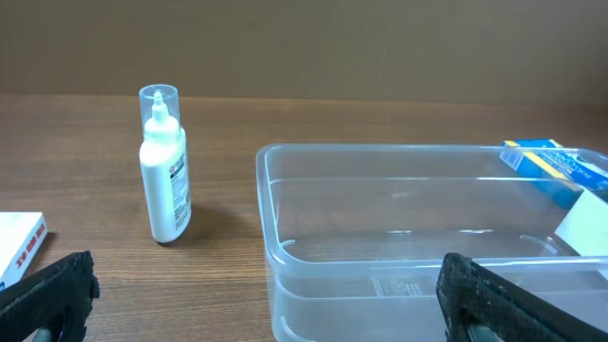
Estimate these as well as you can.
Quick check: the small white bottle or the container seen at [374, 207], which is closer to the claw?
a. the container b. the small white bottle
b
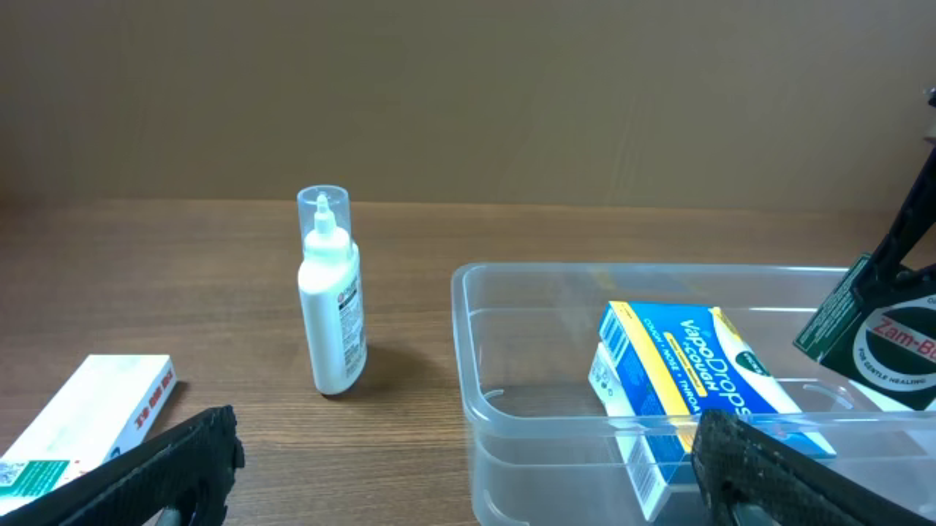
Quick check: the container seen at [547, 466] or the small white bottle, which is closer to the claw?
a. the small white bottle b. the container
b
